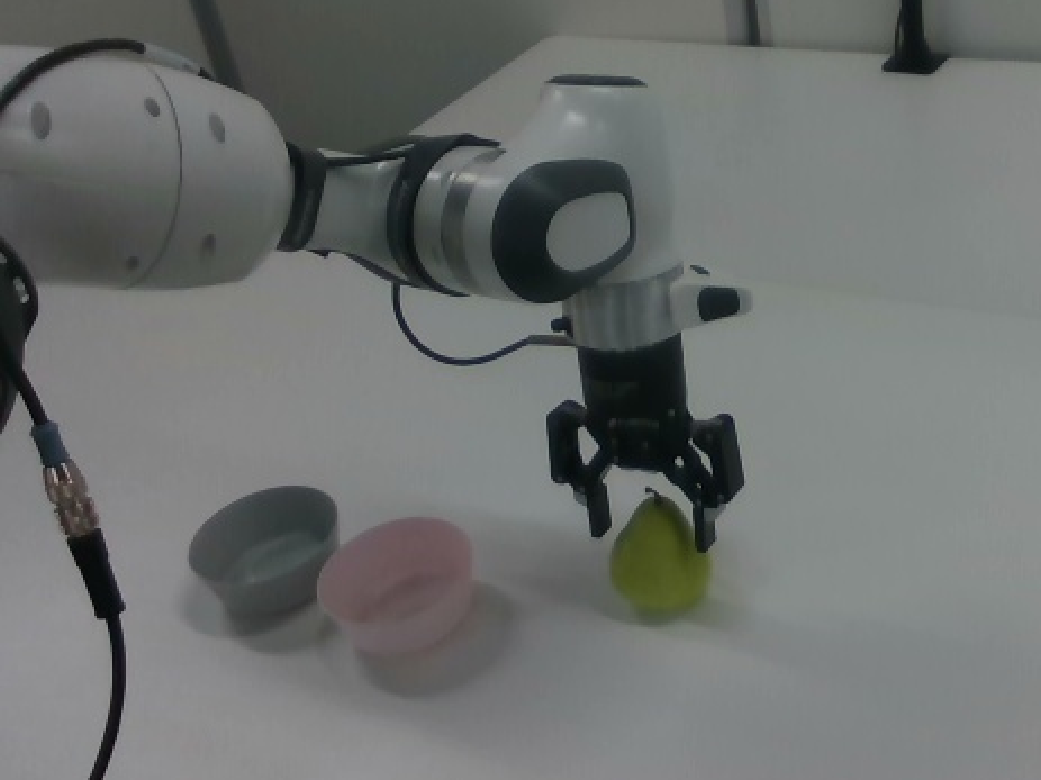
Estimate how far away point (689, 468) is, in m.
0.981
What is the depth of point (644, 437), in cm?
97.0
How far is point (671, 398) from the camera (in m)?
0.955
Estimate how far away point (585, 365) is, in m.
0.948
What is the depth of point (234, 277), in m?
0.685
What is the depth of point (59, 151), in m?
0.585
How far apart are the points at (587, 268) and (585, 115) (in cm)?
9.8
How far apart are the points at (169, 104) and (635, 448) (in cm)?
44.4
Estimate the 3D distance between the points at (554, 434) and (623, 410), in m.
0.088
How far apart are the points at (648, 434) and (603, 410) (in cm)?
4.2
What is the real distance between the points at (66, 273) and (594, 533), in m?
0.492
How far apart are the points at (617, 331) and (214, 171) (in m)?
0.333
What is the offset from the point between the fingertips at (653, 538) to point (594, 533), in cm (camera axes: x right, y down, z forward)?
-4.5, -0.2, 0.7
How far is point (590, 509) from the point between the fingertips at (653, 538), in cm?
5.2
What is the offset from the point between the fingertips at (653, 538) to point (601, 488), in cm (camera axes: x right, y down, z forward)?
-4.0, -3.6, 0.9
